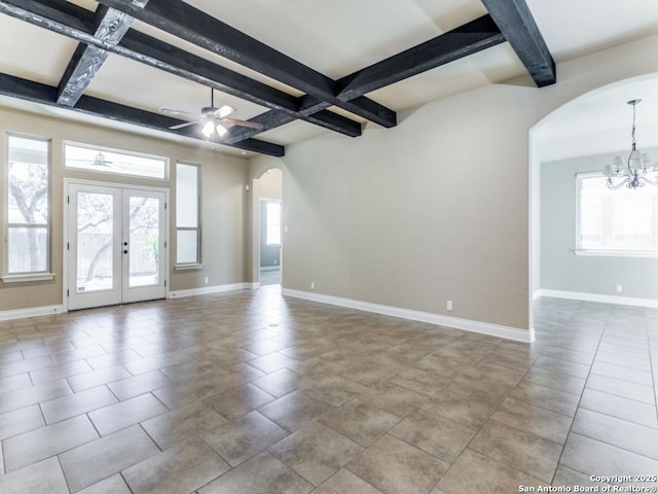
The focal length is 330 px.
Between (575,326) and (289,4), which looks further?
(575,326)

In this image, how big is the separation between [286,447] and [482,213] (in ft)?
12.0

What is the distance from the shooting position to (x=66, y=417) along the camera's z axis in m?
2.33

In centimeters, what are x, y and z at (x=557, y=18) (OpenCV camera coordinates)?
(199, -199, 288)

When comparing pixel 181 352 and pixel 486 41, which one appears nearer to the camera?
pixel 486 41

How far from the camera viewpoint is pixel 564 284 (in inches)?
274

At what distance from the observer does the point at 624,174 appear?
564 cm

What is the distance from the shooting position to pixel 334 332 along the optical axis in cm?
438

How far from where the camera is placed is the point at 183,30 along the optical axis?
107 inches

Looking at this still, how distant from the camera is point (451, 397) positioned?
2625 millimetres

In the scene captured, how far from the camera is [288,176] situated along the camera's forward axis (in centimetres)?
711

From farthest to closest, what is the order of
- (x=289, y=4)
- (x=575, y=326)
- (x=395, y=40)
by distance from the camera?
(x=575, y=326) → (x=395, y=40) → (x=289, y=4)

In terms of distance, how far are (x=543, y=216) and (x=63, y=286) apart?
9311 mm

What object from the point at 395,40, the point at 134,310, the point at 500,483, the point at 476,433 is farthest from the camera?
the point at 134,310

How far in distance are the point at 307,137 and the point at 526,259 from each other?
4449mm

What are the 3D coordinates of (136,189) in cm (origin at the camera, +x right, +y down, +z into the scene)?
(-368, -109, 633)

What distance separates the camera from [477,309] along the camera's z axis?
440 centimetres

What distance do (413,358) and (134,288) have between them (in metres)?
5.44

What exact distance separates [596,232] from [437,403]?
6.30 m

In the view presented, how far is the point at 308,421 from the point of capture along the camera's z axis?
2.28 m

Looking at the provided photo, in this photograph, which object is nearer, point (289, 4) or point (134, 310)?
point (289, 4)

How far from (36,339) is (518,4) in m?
6.04

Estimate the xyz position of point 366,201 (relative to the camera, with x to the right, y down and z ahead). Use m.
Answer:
(0.64, -0.78, 5.66)
